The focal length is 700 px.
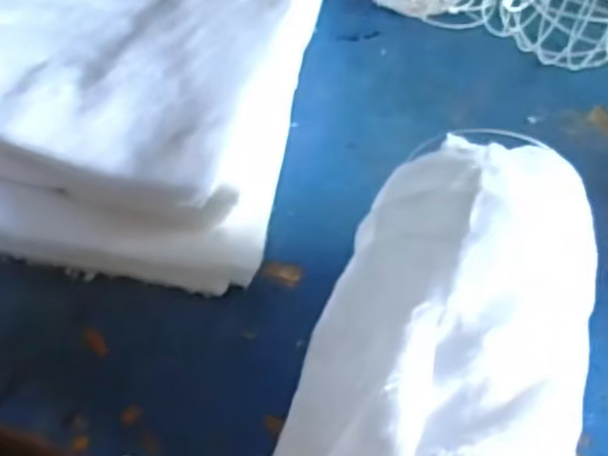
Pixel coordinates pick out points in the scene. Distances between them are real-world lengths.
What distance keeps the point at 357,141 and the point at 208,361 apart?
241 millimetres

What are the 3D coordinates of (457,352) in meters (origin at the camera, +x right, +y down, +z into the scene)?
(0.075, 0.060, 0.338)

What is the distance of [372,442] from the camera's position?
1.038ft

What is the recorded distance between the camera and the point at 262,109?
588 millimetres

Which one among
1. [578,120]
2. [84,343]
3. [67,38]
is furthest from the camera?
[578,120]

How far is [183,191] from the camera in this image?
450 mm

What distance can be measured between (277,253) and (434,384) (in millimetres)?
211

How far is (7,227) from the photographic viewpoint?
505mm

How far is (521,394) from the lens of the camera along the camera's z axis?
1.098 ft

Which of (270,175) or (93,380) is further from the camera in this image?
(270,175)

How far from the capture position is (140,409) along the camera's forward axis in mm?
437

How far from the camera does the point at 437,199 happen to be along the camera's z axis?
386 millimetres

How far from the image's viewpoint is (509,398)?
333 millimetres

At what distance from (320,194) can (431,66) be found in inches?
8.33

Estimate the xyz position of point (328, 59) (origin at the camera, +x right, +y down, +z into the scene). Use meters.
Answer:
(0.024, -0.160, 0.672)

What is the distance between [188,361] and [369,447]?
0.178 meters

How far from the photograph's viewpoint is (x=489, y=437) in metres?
0.311

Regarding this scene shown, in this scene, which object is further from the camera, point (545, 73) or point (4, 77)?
point (545, 73)

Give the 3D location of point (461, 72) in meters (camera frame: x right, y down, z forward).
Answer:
(0.152, -0.150, 0.674)

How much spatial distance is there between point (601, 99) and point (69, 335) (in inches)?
20.03

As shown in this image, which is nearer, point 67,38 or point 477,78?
point 67,38

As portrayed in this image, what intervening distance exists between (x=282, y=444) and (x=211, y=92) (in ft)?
0.813

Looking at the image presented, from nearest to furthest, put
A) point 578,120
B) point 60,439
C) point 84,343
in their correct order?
point 60,439 < point 84,343 < point 578,120
